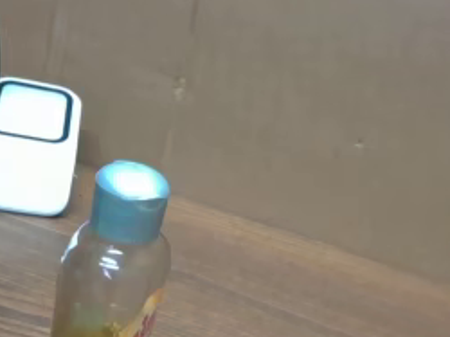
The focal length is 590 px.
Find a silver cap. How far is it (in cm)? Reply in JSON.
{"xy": [132, 188], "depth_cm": 23.4}
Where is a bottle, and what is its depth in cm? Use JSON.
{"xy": [116, 258], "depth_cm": 23.9}
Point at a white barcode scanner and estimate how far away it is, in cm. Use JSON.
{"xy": [24, 141], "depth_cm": 51.0}
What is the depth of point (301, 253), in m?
0.599
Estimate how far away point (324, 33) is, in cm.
56.0
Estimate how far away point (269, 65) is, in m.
0.583
